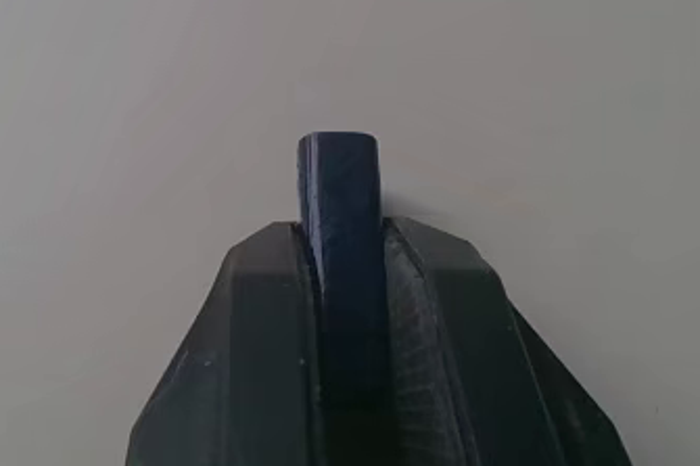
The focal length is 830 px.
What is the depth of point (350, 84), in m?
0.12
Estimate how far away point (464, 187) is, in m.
0.11
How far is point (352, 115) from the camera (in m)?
0.12
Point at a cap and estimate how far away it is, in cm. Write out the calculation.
Location: (343, 205)
Edge pixels: (336, 133), (355, 406)
Size in pixels = sqrt((355 - 336)^2 + (406 - 133)^2) = 274 px
True size: about 3.2 cm
Depth = focal length * true size / size in pixels = 830 * 3.2 / 274 = 9.7 cm
